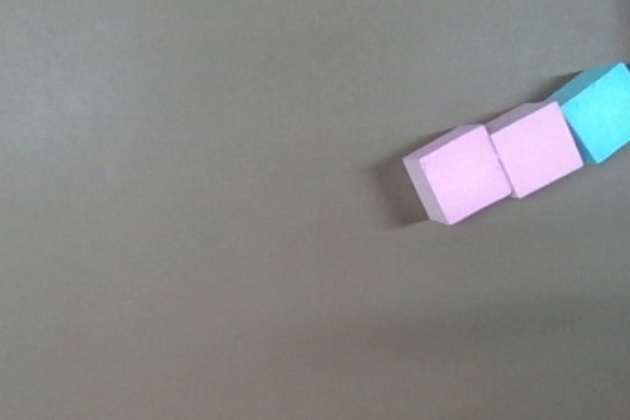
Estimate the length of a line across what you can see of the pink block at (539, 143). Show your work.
True size ≈ 6.0 cm
Edges: (500, 160), (568, 131)
Size in the image = √((568 − 500)² + (160 − 131)²) = 74 px
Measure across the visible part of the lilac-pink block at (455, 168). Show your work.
True size ≈ 6.9 cm
Edges: (440, 138), (476, 211)
Size in the image = √((476 − 440)² + (211 − 138)²) = 81 px
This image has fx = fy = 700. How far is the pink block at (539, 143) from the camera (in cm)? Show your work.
Distance = focal length × true size / size in the image = 700 × 6.0 / 74 = 56.8 cm
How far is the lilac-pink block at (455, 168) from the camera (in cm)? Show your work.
Distance = focal length × true size / size in the image = 700 × 6.9 / 81 = 59.6 cm
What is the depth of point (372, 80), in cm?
62.9
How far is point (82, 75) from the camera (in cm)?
62.9
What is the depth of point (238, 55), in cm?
62.5
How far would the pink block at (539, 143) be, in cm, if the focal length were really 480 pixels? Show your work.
Distance = focal length × true size / size in the image = 480 × 6.0 / 74 = 38.9 cm
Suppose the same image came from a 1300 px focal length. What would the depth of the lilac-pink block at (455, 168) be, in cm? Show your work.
Distance = focal length × true size / size in the image = 1300 × 6.9 / 81 = 110.7 cm
